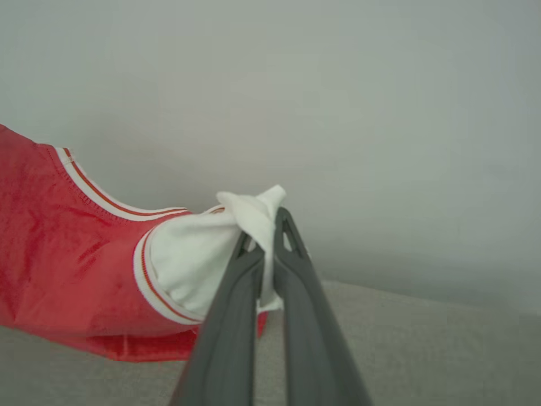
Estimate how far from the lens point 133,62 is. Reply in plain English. From the viewpoint of this photo, point 133,62 is 0.300m away.
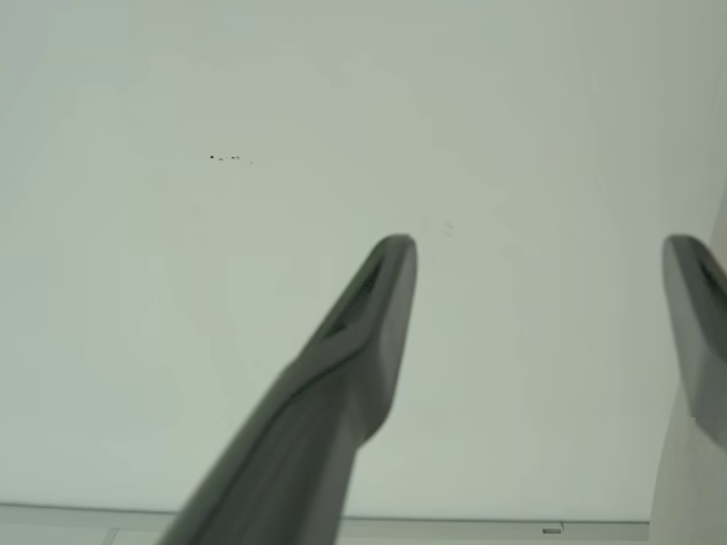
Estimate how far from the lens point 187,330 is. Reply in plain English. From the viewpoint of this photo, point 187,330 is 0.961m away.
